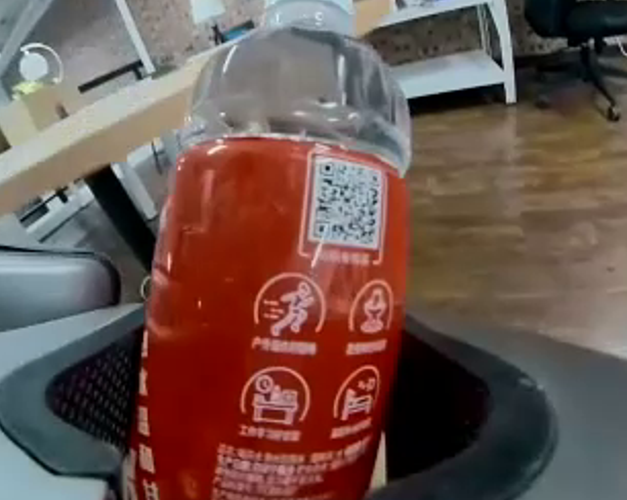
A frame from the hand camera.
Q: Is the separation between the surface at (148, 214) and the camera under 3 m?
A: Yep.
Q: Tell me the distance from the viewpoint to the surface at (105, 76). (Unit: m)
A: The depth is 2.21 m.
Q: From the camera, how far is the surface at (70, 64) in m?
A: I'd say 2.93 m.
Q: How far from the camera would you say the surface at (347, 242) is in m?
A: Looks like 0.07 m.
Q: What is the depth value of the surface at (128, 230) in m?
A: 0.69 m.
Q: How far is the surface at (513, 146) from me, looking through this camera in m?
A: Somewhere near 1.19 m.
